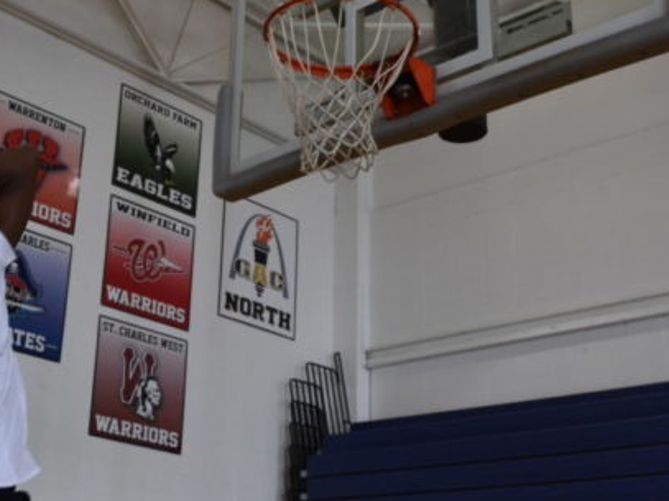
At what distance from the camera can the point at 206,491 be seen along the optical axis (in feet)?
25.5

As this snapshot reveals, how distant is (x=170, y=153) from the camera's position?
8.22 meters

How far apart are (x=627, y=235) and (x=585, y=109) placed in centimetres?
102

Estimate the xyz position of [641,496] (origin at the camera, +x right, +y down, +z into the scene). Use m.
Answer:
(1.73, 1.39, 6.82)

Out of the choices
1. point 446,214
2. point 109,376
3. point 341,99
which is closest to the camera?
point 341,99

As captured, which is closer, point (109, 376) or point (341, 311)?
point (109, 376)

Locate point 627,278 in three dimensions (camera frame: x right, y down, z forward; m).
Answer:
(1.90, 0.18, 7.81)

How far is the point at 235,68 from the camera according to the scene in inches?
212

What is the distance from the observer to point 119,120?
791cm

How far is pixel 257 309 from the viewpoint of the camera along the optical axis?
8565 millimetres

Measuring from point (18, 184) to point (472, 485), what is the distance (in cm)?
558

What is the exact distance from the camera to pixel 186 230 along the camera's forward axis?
8.14 metres

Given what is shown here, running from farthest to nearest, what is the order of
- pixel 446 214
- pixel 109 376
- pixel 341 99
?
pixel 446 214
pixel 109 376
pixel 341 99

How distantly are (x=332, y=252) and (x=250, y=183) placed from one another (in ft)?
14.5

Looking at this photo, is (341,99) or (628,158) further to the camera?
(628,158)

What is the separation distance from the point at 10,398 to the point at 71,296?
16.5 ft

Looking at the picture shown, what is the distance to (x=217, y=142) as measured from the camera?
514 centimetres

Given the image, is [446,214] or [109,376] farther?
[446,214]

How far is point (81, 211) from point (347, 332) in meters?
2.55

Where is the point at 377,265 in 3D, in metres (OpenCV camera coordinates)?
(0.33, 0.11, 9.17)

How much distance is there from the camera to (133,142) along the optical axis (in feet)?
26.1

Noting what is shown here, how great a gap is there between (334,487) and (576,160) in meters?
2.85

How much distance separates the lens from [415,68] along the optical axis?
4.39 m
